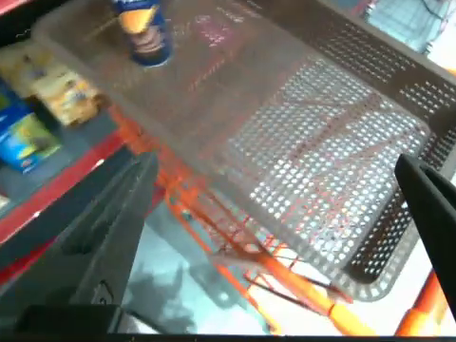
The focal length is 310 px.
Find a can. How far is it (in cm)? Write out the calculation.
Location: (149, 48)
Endpoints: (128, 35), (164, 24)
Size in pixels = sqrt((164 - 128)^2 + (35 - 24)^2) = 38 px
Actual size: about 5.1 cm
Distance from the camera = focal length * actual size / size in pixels = 310 * 5.1 / 38 = 41.6 cm
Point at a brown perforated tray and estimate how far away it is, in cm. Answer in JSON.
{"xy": [289, 101], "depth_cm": 47.9}
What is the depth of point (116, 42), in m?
0.471
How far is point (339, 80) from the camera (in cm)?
50.2
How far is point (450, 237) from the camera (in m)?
0.087
